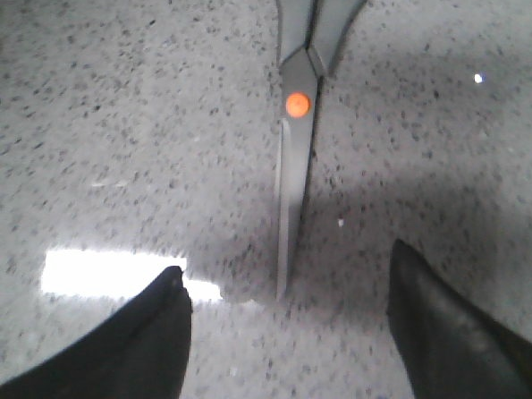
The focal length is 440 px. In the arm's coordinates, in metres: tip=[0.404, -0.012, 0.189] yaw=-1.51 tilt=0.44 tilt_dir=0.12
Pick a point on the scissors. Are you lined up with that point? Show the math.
Scissors: at (318, 1)
Going straight down, the gripper lands at: (297, 261)
Gap right in the image ≈ 0.012 m
Gap up in the image ≈ 0.111 m
Image right, in the arm's axes = (cos(yaw), sin(yaw)) = (cos(-1.51), sin(-1.51)) = (0.061, -0.998)
Image up, in the arm's axes = (-sin(yaw), cos(yaw)) = (0.998, 0.061)
Move = gap right · image right + gap up · image up = 0.012 · (0.061, -0.998) + 0.111 · (0.998, 0.061) = (0.112, -0.005) m
Goal = tip + move = (0.404, -0.012) + (0.112, -0.005) = (0.516, -0.017) m
Distance to move = √(0.112² + (-0.005)²) = 0.112 m
Lined up (within 0.02 m)? 0.112 ≥ 0.02, so no
